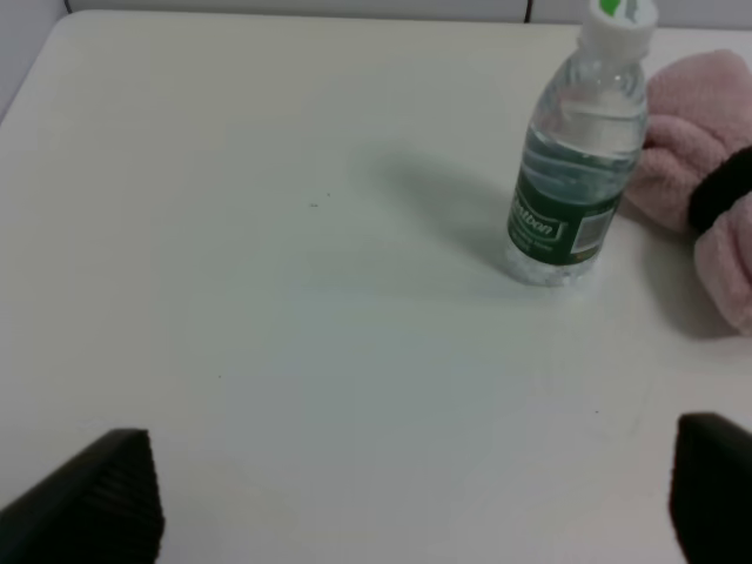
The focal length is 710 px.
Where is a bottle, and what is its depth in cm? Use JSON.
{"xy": [576, 166], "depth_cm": 39.0}
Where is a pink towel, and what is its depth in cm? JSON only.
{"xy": [705, 178], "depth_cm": 45.0}
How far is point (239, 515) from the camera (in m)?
0.364
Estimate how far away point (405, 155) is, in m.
0.542
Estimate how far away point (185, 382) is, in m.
0.411
